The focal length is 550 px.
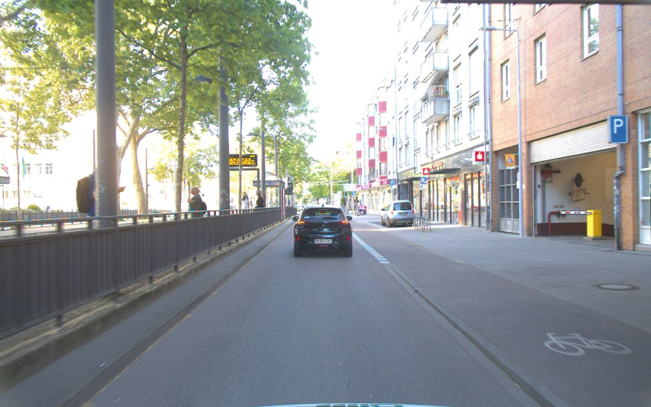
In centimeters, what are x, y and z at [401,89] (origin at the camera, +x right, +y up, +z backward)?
(694, 1032, -5335)

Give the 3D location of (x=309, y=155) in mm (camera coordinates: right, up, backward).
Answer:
(-1686, 3434, -43868)

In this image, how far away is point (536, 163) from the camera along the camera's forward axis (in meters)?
23.1

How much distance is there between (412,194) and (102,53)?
47.5 metres

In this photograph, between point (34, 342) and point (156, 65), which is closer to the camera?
point (34, 342)

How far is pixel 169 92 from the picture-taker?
4240cm

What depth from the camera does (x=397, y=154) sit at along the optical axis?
5645 centimetres

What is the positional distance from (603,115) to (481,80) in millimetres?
12527

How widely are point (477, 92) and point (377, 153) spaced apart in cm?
4284

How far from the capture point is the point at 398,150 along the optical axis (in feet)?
184

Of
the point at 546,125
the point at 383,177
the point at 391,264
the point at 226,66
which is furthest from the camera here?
the point at 383,177

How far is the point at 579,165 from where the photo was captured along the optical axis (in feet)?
79.2

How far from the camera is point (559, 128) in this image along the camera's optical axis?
2062cm

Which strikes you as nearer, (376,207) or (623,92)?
(623,92)

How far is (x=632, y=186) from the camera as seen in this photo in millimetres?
16122

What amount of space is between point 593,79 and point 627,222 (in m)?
4.81

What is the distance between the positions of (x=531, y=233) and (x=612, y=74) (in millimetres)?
8313

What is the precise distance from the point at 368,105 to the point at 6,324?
237ft

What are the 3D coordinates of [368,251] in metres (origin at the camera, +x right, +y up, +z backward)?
(1.26, -1.64, -18.48)

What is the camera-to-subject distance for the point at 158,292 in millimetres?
7639

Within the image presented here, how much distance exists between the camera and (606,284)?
32.4ft

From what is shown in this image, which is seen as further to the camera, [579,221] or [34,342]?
[579,221]

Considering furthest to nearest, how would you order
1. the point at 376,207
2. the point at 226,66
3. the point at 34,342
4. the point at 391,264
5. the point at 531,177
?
the point at 376,207, the point at 531,177, the point at 391,264, the point at 226,66, the point at 34,342
